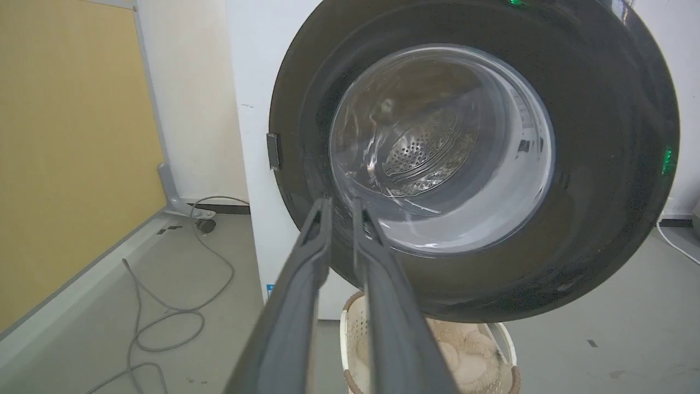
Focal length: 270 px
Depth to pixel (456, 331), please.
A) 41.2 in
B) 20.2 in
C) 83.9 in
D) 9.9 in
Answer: B) 20.2 in
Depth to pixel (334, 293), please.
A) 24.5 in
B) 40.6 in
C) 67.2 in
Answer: A) 24.5 in
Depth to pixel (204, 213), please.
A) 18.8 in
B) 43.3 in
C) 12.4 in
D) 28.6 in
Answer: B) 43.3 in
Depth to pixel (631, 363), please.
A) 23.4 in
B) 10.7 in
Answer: A) 23.4 in
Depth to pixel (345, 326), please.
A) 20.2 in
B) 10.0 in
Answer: A) 20.2 in
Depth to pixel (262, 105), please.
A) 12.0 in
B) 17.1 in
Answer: B) 17.1 in
